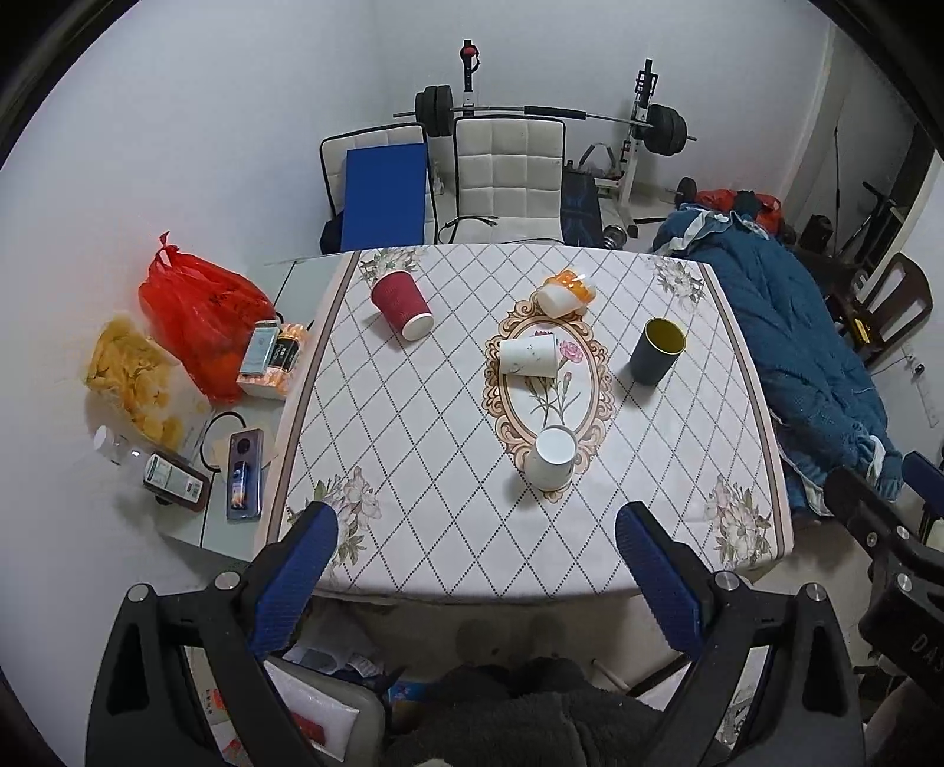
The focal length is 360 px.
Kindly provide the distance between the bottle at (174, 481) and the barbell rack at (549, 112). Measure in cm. 222
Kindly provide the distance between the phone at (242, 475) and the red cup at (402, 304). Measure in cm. 41
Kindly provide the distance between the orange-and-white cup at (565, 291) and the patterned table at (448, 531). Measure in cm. 44
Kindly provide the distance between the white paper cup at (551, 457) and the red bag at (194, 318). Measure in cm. 65
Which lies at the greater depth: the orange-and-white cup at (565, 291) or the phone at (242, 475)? orange-and-white cup
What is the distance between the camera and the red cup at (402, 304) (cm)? 60
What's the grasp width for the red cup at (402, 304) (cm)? 8
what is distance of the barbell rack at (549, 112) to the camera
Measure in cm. 150
